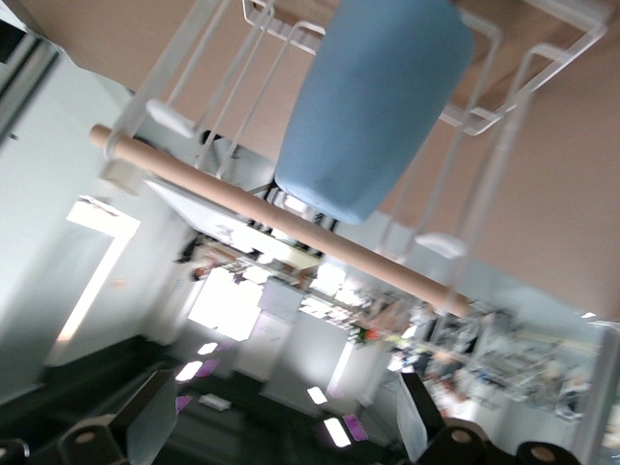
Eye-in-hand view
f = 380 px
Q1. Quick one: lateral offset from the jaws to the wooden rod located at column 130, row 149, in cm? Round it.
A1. left 9

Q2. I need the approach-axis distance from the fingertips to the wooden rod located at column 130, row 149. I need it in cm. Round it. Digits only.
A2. 6

